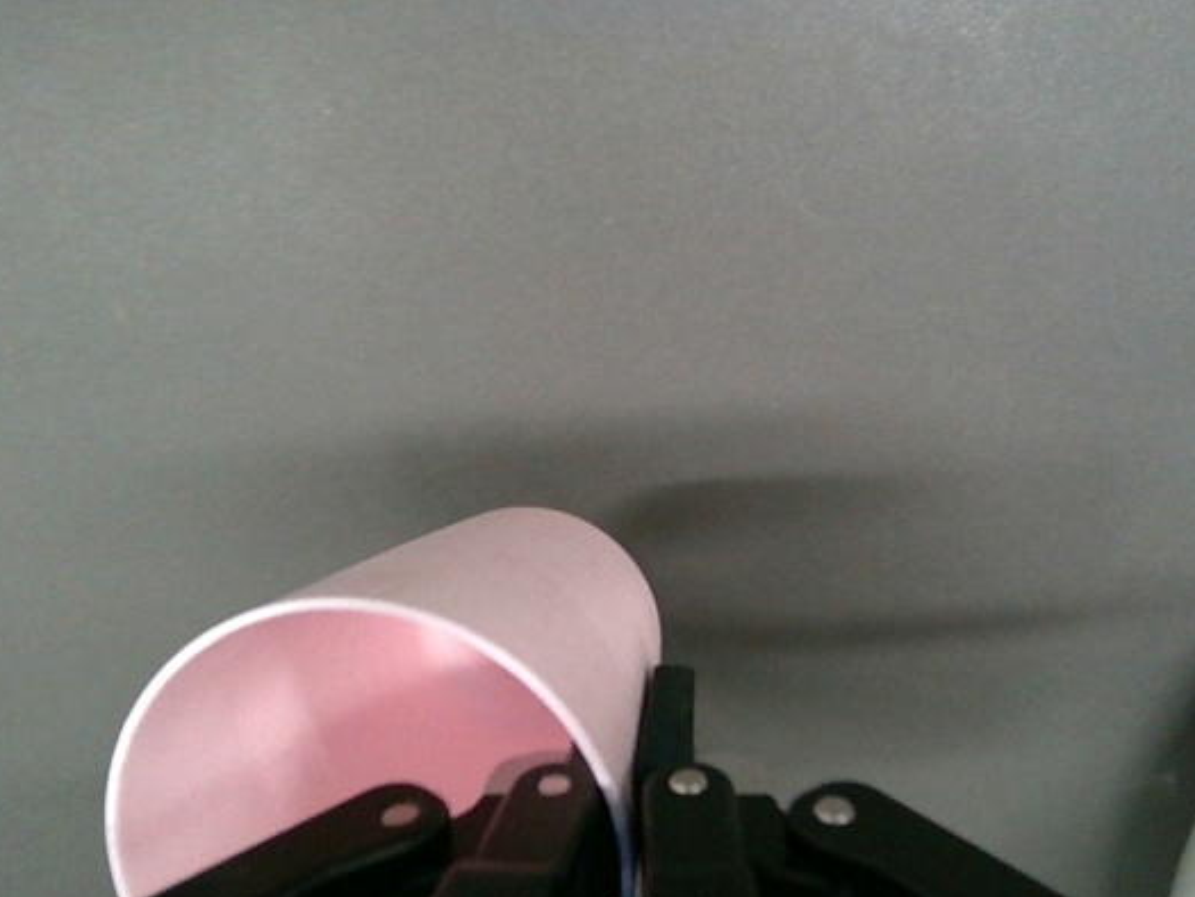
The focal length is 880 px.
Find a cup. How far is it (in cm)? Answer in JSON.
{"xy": [490, 645], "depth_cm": 11.8}
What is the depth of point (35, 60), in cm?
22.2
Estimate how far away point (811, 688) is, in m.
0.236
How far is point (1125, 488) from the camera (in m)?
0.216
